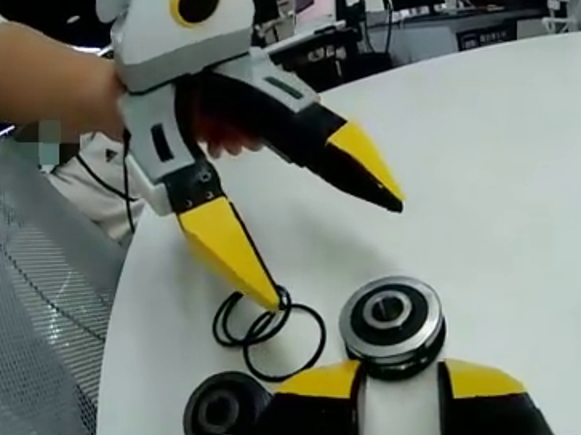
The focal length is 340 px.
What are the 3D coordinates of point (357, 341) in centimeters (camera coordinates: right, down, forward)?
(2.4, 4.8, 12.2)

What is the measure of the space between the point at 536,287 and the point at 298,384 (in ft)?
0.362

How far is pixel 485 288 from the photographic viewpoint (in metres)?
0.132

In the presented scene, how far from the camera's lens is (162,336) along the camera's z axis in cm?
19.6

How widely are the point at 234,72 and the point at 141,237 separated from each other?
0.759ft

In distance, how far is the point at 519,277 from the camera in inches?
5.01

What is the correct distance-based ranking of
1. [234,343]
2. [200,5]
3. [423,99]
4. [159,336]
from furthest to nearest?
[423,99], [159,336], [234,343], [200,5]

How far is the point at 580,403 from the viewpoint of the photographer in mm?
70

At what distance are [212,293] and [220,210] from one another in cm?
9.8

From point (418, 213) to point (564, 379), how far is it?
13.5cm

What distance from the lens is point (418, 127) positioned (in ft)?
1.036

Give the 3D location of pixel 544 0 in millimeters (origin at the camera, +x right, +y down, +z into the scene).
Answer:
(1601, -1518, 1456)

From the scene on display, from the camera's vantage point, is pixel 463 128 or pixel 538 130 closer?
pixel 538 130

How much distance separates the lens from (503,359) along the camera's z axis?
102mm

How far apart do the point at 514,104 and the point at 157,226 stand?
40.4 centimetres

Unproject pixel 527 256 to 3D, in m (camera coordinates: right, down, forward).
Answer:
(0.113, 0.021, 0.134)

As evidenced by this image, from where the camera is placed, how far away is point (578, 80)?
295 millimetres

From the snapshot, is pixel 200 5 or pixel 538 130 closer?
pixel 200 5

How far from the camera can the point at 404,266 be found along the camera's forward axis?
166 mm

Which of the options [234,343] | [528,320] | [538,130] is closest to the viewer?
[528,320]

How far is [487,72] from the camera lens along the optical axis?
41.4 cm

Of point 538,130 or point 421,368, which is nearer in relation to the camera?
point 421,368

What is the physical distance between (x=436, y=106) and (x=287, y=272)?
0.908 ft
